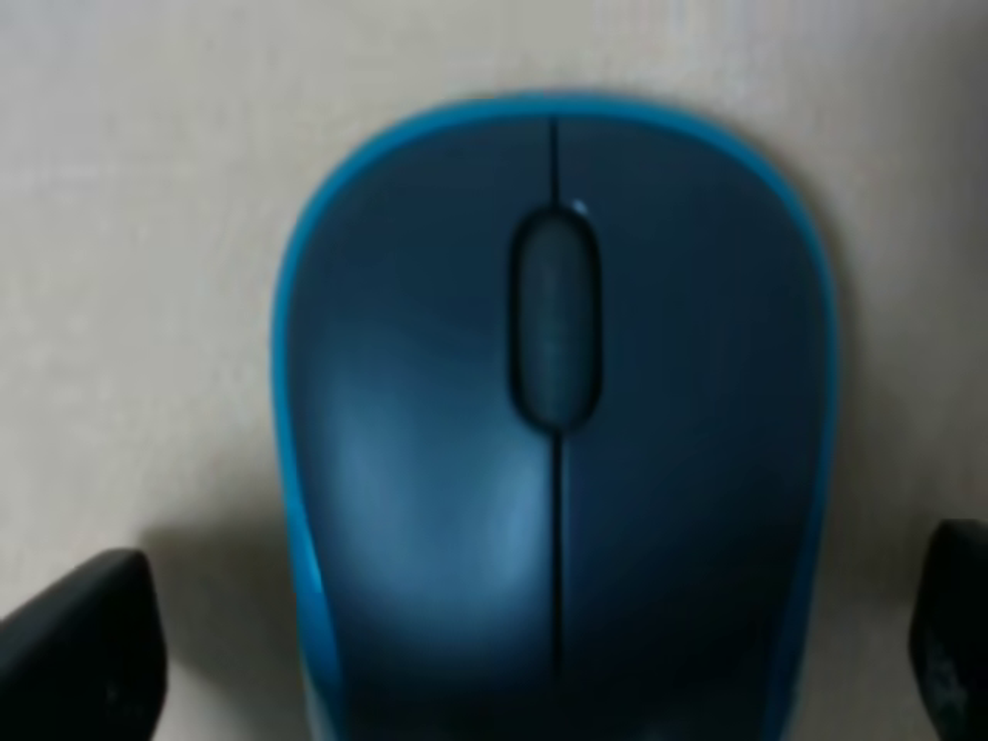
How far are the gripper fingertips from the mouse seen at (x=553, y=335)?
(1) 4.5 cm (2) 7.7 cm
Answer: (1)
